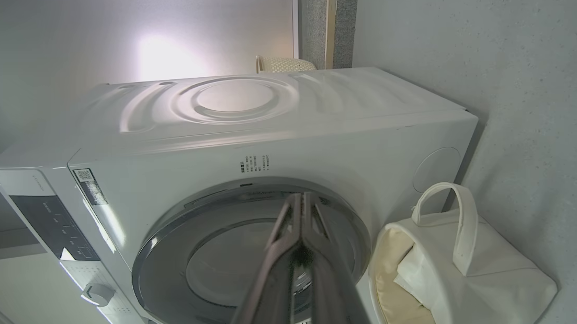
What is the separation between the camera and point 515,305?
1.146 ft

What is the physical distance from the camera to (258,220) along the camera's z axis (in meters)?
0.478

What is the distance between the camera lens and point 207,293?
1.946 ft

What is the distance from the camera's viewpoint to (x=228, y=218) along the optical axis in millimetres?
455

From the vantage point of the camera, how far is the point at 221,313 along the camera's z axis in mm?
628

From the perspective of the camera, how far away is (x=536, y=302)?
354 millimetres
